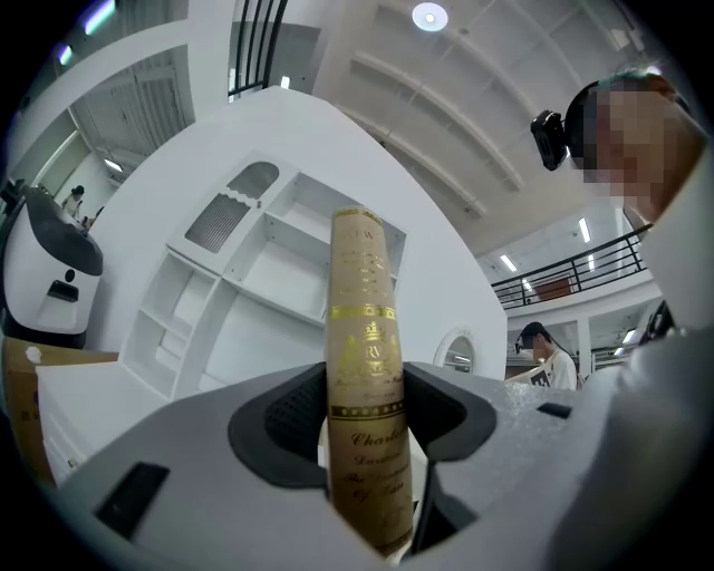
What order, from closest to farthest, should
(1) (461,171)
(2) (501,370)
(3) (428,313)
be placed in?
(3) (428,313), (2) (501,370), (1) (461,171)

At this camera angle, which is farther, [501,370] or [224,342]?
[501,370]

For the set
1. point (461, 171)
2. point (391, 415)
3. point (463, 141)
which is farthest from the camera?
point (461, 171)

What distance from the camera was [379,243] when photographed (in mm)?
112

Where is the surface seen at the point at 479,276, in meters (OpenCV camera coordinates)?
(1.306, -0.086, 1.607)

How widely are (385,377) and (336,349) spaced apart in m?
0.029

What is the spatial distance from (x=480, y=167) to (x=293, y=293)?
5026mm

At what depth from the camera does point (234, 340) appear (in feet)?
2.152

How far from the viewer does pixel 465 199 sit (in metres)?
3.865

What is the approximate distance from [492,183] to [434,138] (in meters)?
1.876

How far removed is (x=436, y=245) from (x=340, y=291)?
151.4cm

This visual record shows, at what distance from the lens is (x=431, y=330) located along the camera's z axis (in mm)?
1115

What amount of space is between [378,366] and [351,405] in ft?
0.078

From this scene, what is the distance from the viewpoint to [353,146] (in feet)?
4.423

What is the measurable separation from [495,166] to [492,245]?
2.116 m

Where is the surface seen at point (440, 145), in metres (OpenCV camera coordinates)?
(1.937, -3.316, 3.120)

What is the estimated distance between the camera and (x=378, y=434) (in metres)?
0.065

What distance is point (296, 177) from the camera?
2.451 ft

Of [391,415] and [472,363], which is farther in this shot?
[472,363]

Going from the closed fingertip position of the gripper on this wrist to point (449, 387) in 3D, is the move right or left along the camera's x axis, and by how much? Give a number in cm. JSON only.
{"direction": "right", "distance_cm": 2.7}

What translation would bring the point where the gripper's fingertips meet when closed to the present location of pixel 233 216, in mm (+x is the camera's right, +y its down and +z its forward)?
(-512, -324, 451)

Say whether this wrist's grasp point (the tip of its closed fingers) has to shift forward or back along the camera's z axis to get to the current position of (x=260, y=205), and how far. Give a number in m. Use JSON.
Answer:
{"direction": "forward", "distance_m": 0.492}

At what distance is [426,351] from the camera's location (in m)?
1.052

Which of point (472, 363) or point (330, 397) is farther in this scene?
point (472, 363)

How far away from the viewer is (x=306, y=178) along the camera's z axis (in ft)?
2.527

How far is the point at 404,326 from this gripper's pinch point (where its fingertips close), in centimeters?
98.7

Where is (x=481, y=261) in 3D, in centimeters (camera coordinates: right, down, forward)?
(405.2, -74.4, 484.5)
